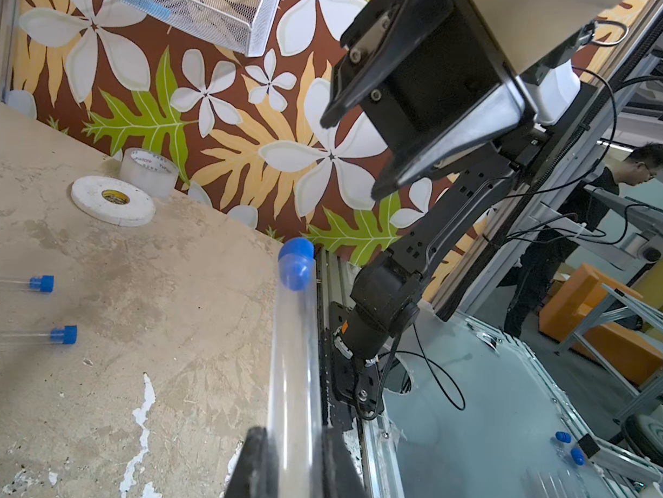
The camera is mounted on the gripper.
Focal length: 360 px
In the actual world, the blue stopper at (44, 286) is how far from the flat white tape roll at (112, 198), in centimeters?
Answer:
approx. 23.2 centimeters
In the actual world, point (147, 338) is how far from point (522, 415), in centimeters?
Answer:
approx. 64.7 centimeters
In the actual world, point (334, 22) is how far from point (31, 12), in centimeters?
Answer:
approx. 56.5 centimeters
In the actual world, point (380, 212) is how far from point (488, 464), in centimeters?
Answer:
approx. 45.1 centimeters
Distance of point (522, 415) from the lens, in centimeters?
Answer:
approx. 69.2 centimeters
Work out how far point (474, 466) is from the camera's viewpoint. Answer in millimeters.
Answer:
approx. 506 millimeters
